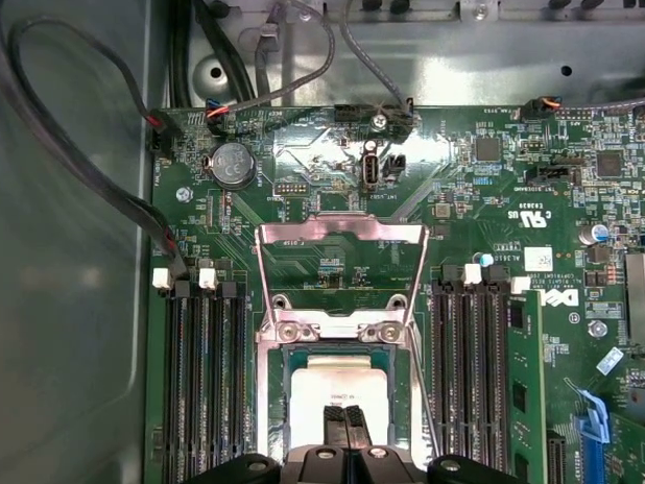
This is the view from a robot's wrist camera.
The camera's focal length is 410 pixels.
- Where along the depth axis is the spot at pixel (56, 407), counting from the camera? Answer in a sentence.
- The estimated depth of the spot at pixel (56, 407) from the camera is 13.4 cm.
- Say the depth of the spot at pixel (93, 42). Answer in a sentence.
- In camera coordinates, the spot at pixel (93, 42) has a depth of 14.1 cm.
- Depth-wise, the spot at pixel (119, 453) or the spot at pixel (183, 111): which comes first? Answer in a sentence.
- Of the spot at pixel (119, 453) and the spot at pixel (183, 111), the one in front from the camera's view is the spot at pixel (119, 453).
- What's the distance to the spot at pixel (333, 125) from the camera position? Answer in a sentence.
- The distance between the camera and the spot at pixel (333, 125) comes out to 20.1 cm.
